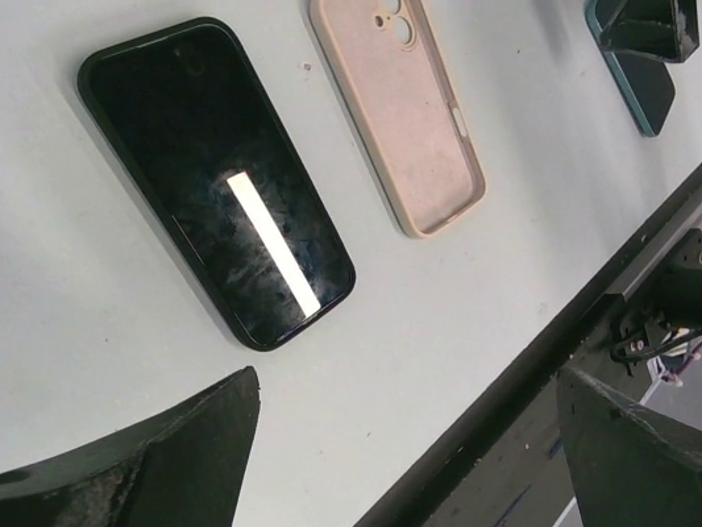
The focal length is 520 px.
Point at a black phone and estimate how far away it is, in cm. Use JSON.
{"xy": [177, 99], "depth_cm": 22.8}
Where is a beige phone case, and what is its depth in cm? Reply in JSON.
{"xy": [387, 66], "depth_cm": 30.7}
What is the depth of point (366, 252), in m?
0.311
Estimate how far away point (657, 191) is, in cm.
53.4
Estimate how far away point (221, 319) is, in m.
0.258
